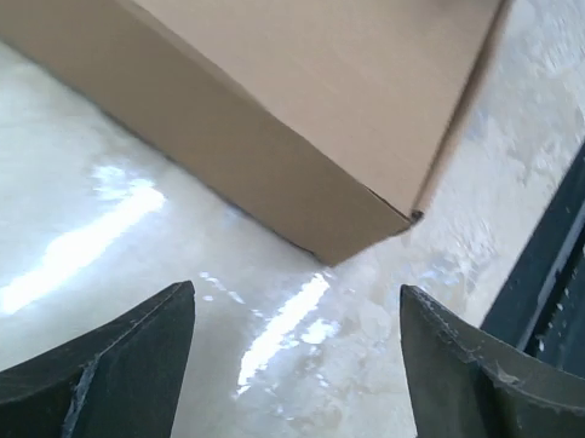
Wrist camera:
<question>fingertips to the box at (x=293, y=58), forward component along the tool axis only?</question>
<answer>8.1 cm</answer>
